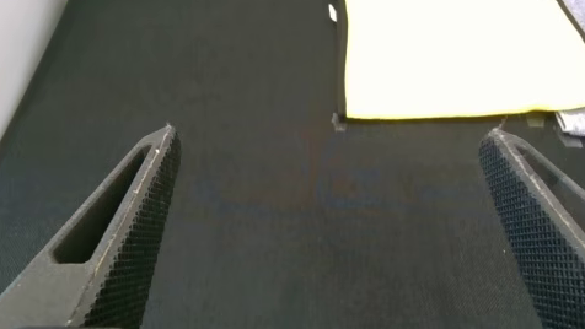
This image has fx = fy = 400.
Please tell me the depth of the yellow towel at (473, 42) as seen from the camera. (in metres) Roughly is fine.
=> 0.50 m
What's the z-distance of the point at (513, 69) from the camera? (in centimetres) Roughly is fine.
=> 47 cm
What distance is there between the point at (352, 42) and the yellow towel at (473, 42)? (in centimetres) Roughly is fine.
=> 15 cm
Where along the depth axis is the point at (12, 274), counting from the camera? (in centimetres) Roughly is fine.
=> 32 cm
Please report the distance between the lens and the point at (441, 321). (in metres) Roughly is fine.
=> 0.29 m
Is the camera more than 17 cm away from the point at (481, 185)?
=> Yes
